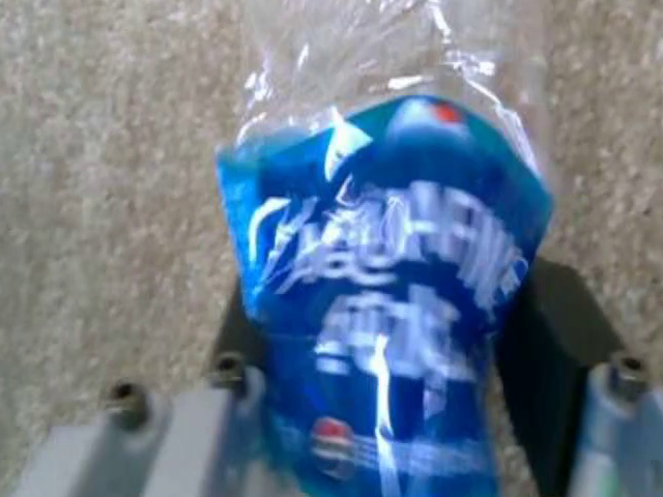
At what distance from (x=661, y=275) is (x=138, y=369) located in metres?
0.19

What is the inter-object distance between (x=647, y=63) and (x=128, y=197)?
19.6 cm

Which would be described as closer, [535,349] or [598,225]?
[535,349]

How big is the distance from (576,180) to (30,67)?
0.24m

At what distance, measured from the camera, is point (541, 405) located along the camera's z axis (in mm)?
96

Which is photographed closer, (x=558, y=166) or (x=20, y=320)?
(x=558, y=166)

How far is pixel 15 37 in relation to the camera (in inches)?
9.56

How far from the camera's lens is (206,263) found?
19.8 centimetres

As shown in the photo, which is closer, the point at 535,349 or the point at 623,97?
the point at 535,349

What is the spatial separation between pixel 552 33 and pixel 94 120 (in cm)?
18.6

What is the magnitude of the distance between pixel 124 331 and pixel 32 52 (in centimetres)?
11.2

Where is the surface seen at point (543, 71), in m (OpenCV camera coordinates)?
(0.070, -0.043, 0.162)

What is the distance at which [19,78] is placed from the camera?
0.24m

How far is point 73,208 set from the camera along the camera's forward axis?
0.728ft

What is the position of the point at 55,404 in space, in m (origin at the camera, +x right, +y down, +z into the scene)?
(-0.116, 0.050, 0.215)

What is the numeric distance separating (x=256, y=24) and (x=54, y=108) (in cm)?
10.5

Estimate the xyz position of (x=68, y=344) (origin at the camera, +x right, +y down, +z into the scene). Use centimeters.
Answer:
(-11.1, 3.1, 21.5)

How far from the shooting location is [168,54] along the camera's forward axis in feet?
0.70

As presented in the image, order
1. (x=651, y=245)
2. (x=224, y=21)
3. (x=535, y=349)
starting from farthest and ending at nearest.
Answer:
(x=224, y=21) > (x=651, y=245) > (x=535, y=349)

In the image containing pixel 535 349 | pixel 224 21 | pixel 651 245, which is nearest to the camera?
pixel 535 349

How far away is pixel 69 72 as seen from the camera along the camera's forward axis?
230 mm

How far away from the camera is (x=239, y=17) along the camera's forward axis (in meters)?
0.20

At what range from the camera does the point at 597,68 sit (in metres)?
0.16
